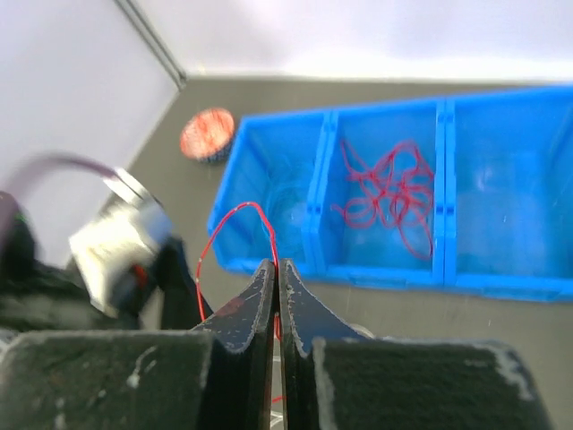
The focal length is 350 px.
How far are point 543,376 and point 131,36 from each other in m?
0.986

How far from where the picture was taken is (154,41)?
85.5 cm

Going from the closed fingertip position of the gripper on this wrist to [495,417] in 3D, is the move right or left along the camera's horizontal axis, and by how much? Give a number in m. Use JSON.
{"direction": "right", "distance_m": 0.022}

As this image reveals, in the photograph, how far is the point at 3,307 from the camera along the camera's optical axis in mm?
252

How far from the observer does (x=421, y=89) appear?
24.82 inches

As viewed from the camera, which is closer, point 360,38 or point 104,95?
point 360,38

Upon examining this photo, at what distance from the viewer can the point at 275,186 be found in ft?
2.052

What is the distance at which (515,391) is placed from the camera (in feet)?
0.103

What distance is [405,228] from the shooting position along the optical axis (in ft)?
1.655

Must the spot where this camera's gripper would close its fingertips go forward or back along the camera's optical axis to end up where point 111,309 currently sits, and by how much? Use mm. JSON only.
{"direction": "forward", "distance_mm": 97}

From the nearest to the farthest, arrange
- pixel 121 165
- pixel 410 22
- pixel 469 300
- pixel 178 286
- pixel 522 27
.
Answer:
pixel 178 286 → pixel 469 300 → pixel 522 27 → pixel 410 22 → pixel 121 165

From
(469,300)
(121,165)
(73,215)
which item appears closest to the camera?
(469,300)

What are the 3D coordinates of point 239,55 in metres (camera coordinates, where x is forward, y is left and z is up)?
(0.808, 0.109, 0.377)

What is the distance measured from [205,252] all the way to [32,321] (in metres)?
0.343

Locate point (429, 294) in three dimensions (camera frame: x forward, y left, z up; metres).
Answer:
(0.454, -0.186, -0.099)

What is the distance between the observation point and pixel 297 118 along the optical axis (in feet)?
1.761

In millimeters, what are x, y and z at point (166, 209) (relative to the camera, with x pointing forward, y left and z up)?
(694, 236, 18)

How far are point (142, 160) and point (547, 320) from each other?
2.572 ft

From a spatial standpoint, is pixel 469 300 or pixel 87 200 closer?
pixel 469 300

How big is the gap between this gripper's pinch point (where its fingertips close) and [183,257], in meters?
0.200

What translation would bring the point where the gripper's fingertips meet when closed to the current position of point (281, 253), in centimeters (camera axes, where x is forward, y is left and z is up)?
(40.5, 0.4, -3.6)

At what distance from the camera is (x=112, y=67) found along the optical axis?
79.5 cm

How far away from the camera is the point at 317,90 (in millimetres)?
719

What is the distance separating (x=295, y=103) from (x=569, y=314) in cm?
56.4

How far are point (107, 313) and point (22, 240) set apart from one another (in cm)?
7.5

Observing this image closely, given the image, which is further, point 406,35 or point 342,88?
point 342,88

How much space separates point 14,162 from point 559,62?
0.967 meters
